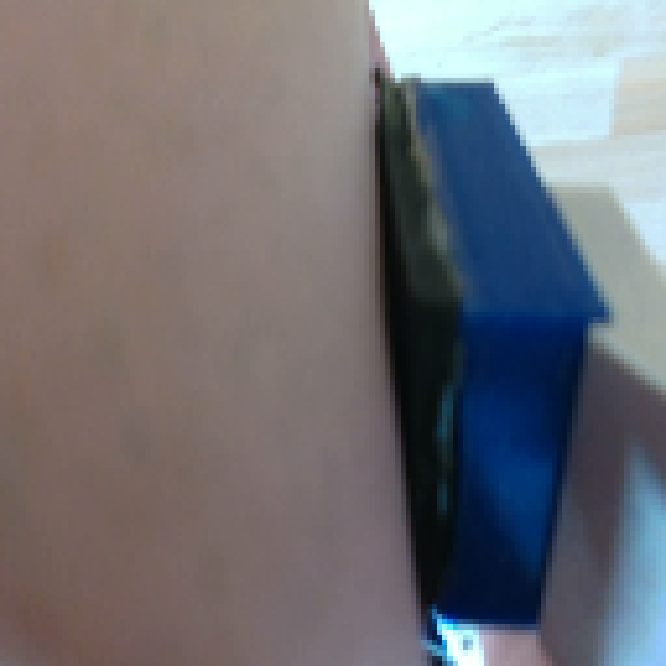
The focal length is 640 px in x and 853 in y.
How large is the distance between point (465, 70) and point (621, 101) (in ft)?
0.273

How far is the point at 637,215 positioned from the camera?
14.78 inches

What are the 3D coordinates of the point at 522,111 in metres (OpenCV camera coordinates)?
(0.099, -0.086, 0.340)

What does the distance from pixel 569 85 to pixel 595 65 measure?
0.045 feet

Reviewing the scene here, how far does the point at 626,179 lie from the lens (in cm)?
36.2

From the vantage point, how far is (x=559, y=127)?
344 mm

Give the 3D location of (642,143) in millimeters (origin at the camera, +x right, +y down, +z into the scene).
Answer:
(166, -76, 349)

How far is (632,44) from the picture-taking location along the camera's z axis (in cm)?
31.9

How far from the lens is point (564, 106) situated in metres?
0.338

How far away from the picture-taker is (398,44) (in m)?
0.321

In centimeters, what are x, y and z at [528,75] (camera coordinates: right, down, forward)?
(9.8, -9.7, 32.9)

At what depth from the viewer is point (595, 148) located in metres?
0.351

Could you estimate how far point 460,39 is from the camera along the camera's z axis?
31.9cm

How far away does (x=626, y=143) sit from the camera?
0.349 m
